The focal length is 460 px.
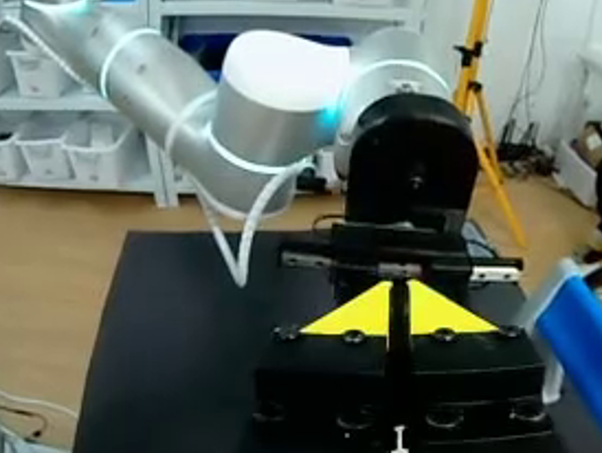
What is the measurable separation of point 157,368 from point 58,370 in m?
1.103

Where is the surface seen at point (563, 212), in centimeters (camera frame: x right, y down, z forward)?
(139.3, -2.8, 221.3)

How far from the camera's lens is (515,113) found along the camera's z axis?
2.574 metres

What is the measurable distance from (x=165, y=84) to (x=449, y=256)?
1.101 ft

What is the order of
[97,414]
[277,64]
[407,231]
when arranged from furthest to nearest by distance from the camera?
1. [97,414]
2. [277,64]
3. [407,231]

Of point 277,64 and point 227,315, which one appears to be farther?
point 227,315

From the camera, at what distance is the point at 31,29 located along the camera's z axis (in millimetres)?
488

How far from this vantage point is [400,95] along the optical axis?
23.2 cm

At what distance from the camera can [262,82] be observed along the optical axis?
0.359 meters

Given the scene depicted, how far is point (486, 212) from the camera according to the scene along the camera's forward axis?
7.265ft

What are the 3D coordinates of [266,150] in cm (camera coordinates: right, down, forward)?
(-2.9, -6.3, 38.8)

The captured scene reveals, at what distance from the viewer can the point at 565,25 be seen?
2.230m

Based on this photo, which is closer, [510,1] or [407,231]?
[407,231]

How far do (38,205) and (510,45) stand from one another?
274.7 cm

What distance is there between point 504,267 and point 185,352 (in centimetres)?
52.2

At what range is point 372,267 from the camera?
24.4 cm

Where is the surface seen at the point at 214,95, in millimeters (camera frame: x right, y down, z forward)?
(-90, -126, 448)

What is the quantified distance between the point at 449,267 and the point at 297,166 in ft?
0.668

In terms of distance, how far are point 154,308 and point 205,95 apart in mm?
402

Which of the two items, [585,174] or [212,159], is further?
[585,174]

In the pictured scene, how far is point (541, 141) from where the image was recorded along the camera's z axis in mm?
2693

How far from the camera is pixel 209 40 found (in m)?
2.172

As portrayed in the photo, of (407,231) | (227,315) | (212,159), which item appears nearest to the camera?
(407,231)
